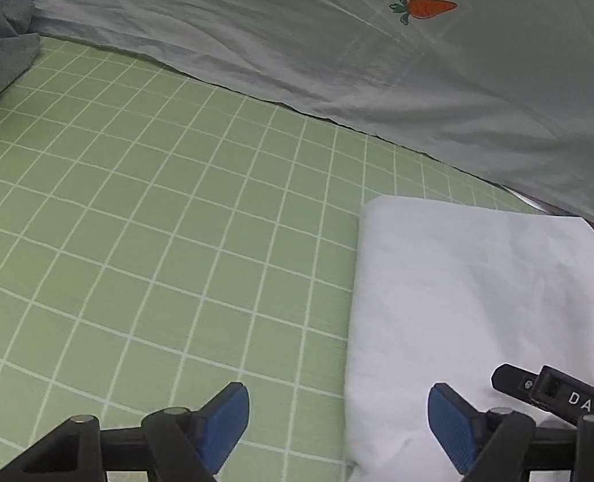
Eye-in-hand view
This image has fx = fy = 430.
The picture puts point <164, 306> at a depth of 27.8 cm.
The picture puts point <379, 307> at a depth of 30.0 cm.
The picture puts point <252, 427> at a depth of 24.2 cm.
The picture puts point <353, 358> at a depth of 27.6 cm.
